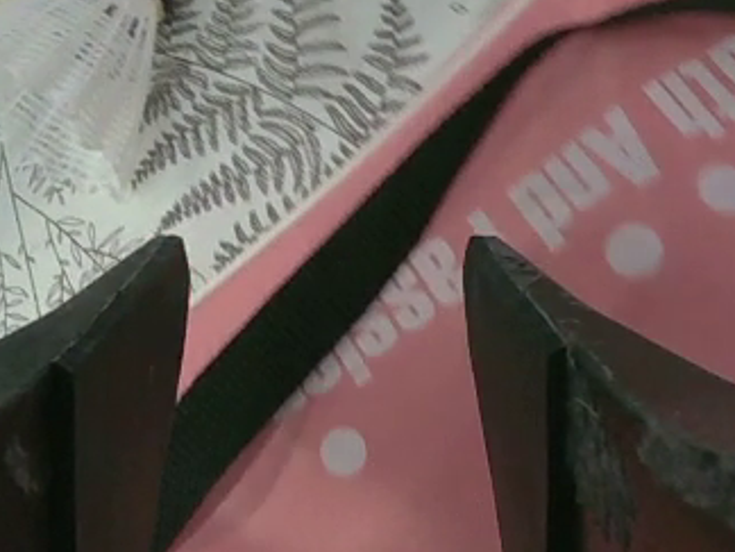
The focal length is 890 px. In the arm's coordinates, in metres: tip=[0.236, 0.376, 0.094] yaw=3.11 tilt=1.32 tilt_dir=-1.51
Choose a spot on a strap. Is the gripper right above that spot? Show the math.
Strap: at (241, 389)
Spot straight below the gripper: (413, 339)
Gap right in the image ~ -0.035 m
Gap up in the image ~ -0.011 m
Image right, in the arm's axes = (cos(yaw), sin(yaw)) = (cos(3.11), sin(3.11)) = (-1.000, 0.032)
Image up, in the arm's axes = (-sin(yaw), cos(yaw)) = (-0.032, -1.000)
Move = gap right * image right + gap up * image up = -0.035 * (-1.000, 0.032) + (-0.011) * (-0.032, -1.000) = (0.035, 0.010) m
New position = tip + move = (0.236, 0.376) + (0.035, 0.010) = (0.271, 0.386) m
Length of the move = sqrt(0.035**2 + 0.010**2) = 0.036 m
Lined up (within 0.02 m)? 0.036 >= 0.02, so no
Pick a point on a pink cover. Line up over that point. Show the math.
Pink cover: at (731, 182)
Spot straight below the gripper: (413, 339)
Gap right in the image ~ 0.072 m
Gap up in the image ~ 0.027 m
Image right, in the arm's axes = (cos(yaw), sin(yaw)) = (cos(3.11), sin(3.11)) = (-1.000, 0.032)
Image up, in the arm's axes = (-sin(yaw), cos(yaw)) = (-0.032, -1.000)
Move = gap right * image right + gap up * image up = 0.072 * (-1.000, 0.032) + 0.027 * (-0.032, -1.000) = (-0.073, -0.025) m
New position = tip + move = (0.236, 0.376) + (-0.073, -0.025) = (0.163, 0.351) m
Length of the move = sqrt((-0.073)**2 + (-0.025)**2) = 0.077 m
Lined up before moving (within 0.02 m)? 0.077 >= 0.02, so no
